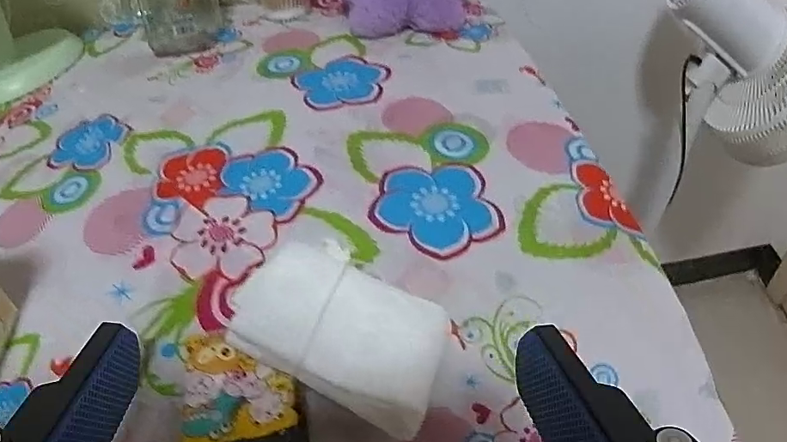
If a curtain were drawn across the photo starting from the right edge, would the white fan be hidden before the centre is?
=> yes
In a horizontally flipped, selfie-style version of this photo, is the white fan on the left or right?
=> left
